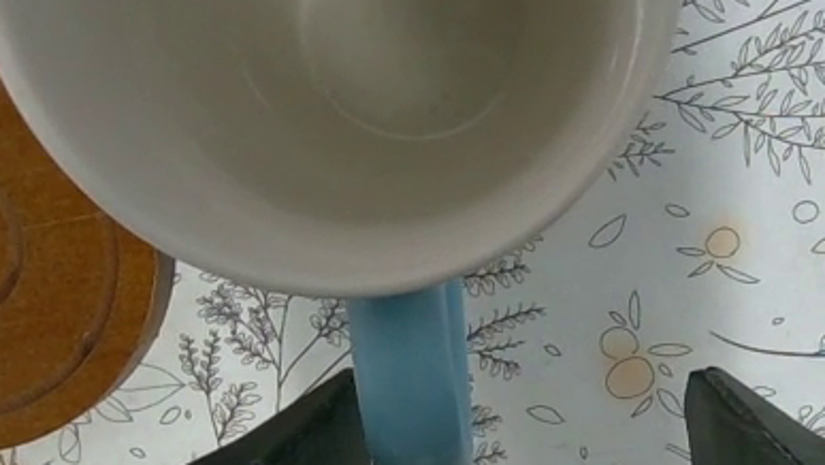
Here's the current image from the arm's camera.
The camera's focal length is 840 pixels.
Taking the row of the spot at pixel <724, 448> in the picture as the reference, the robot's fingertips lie above it.
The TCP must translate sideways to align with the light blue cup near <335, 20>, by 5 centimetres to the left.
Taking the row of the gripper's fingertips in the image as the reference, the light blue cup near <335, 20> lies above it.
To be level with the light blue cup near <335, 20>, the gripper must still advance 9 centimetres.
